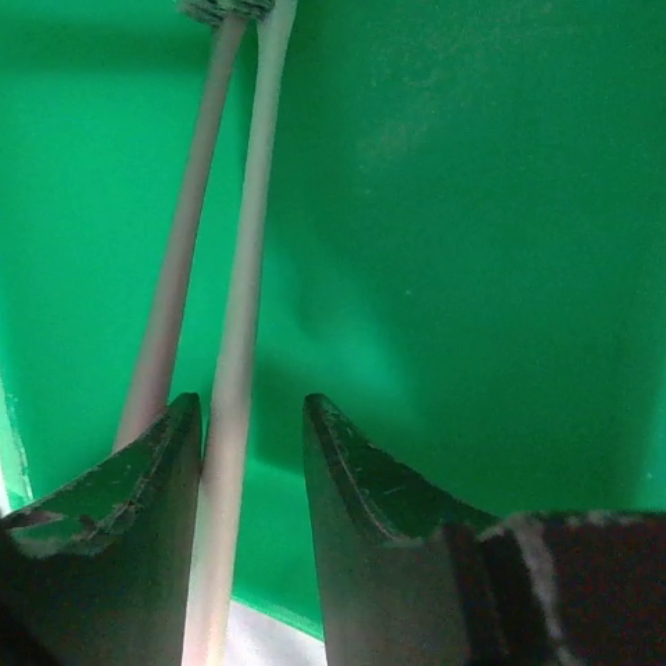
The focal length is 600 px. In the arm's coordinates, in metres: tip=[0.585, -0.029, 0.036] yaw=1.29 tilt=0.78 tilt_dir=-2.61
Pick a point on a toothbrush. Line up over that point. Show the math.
Toothbrush: at (221, 484)
Where the gripper would land: (301, 370)
Offset right in the picture ≈ 0.008 m (measured in the arm's xy plane; from this camera angle, the point appears left of the landing spot)
Offset up in the picture ≈ -0.007 m
Picture right, in the arm's axes = (cos(yaw), sin(yaw)) = (cos(1.29), sin(1.29)) = (0.277, 0.961)
Picture up, in the arm's axes = (-sin(yaw), cos(yaw)) = (-0.961, 0.277)
Move = offset right × picture right + offset up × picture up = 0.008 × (0.277, 0.961) + (-0.007) × (-0.961, 0.277) = (0.009, 0.006) m
New position = tip + move = (0.585, -0.029) + (0.009, 0.006) = (0.594, -0.023) m
Length of the move = √(0.009² + 0.006²) = 0.011 m
Lined up before moving (within 0.02 m)? 0.011 < 0.02, so yes
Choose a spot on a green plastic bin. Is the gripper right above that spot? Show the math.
Green plastic bin: at (552, 257)
Where the gripper would land: (301, 370)
Offset right in the picture ≈ 0.058 m
Offset up in the picture ≈ 0.041 m
Picture right, in the arm's axes = (cos(yaw), sin(yaw)) = (cos(1.29), sin(1.29)) = (0.277, 0.961)
Picture up, in the arm's axes = (-sin(yaw), cos(yaw)) = (-0.961, 0.277)
Move = offset right × picture right + offset up × picture up = 0.058 × (0.277, 0.961) + 0.041 × (-0.961, 0.277) = (-0.023, 0.067) m
New position = tip + move = (0.585, -0.029) + (-0.023, 0.067) = (0.562, 0.038) m
Length of the move = √((-0.023)² + 0.067²) = 0.071 m
Lined up (within 0.02 m)? 0.071 ≥ 0.02, so no
